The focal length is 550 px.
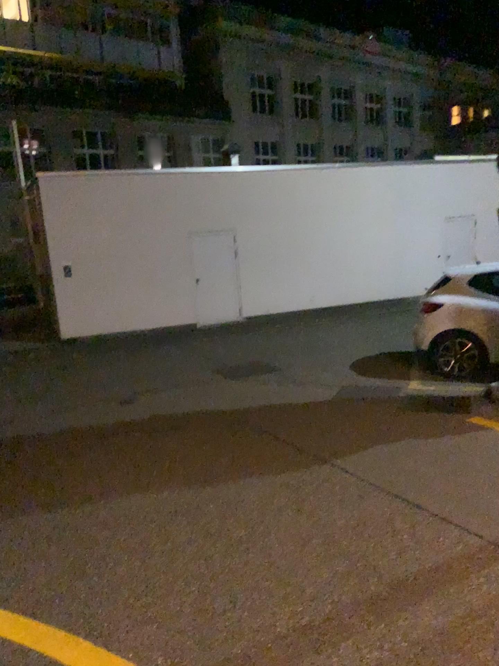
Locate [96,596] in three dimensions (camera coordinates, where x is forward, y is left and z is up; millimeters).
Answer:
(3018, 828, -1467)

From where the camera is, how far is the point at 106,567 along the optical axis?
3.28 meters

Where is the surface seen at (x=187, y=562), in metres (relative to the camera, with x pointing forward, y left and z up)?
(3.25, 0.36, -1.38)

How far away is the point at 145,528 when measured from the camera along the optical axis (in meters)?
3.69

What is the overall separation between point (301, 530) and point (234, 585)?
652 millimetres

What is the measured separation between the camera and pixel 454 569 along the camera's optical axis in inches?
116

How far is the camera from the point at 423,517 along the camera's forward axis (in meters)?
3.52

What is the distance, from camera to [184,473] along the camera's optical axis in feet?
15.0

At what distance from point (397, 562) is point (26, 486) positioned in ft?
9.84

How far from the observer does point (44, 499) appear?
13.9 ft

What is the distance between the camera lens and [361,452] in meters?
4.64

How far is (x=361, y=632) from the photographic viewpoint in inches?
102

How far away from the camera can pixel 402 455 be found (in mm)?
4504

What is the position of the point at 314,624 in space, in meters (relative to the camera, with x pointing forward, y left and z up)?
(2.66, -0.32, -1.43)
